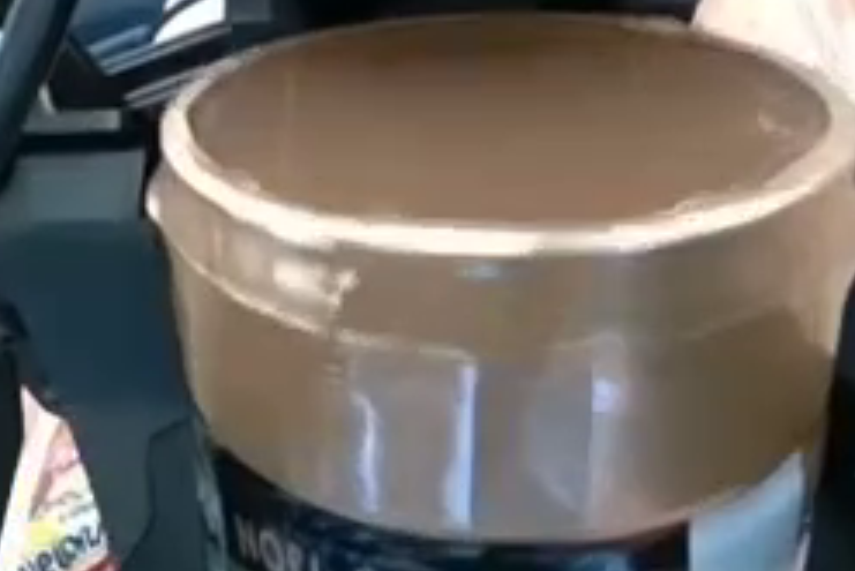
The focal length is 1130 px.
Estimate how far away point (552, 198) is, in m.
0.080
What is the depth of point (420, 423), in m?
0.079
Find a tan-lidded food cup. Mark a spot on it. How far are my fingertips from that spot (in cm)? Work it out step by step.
Where the fingertips would meet: pixel (424, 398), depth ~ 10.9 cm
Tan-lidded food cup: pixel (517, 219), depth ~ 7.6 cm
Forward = object depth - fingertip depth = 7.6 - 10.9 = -3.3 cm
Right of the fingertips ~ 0.3 cm
Down from the fingertips ~ -1.8 cm
Straight-line distance = sqrt(forward**2 + right**2 + down**2) = sqrt((-3.3)**2 + 0.3**2 + (-1.8)**2) = 3.8 cm
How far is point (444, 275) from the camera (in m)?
0.075
